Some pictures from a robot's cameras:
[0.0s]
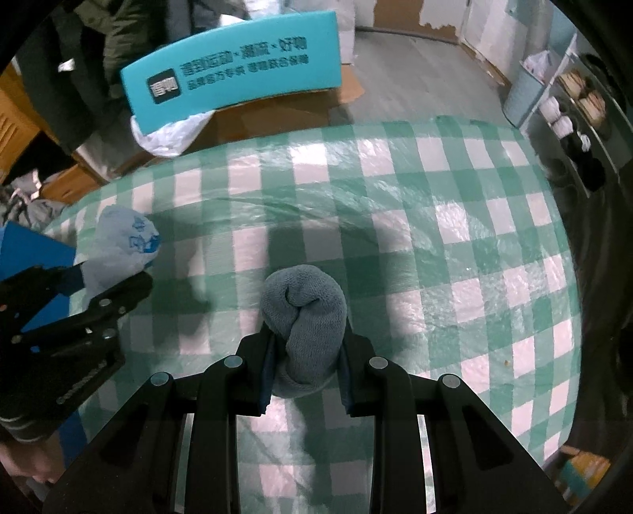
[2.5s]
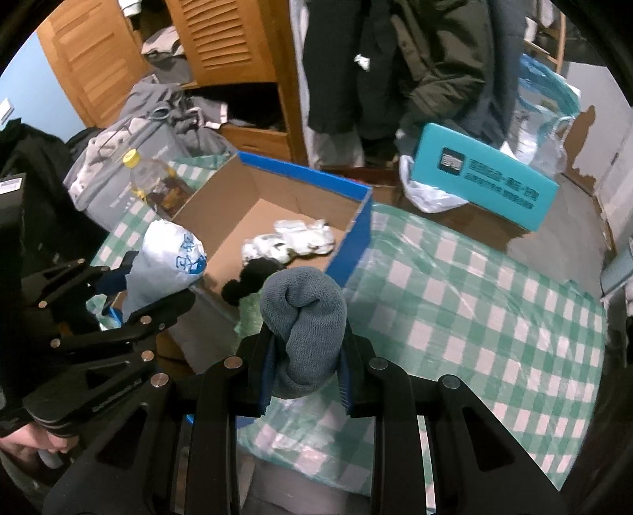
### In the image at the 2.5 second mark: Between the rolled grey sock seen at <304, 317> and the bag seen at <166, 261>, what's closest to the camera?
rolled grey sock

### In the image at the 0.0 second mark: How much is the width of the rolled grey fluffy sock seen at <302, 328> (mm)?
29

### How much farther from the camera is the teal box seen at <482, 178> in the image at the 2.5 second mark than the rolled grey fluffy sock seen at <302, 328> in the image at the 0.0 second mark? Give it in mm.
295

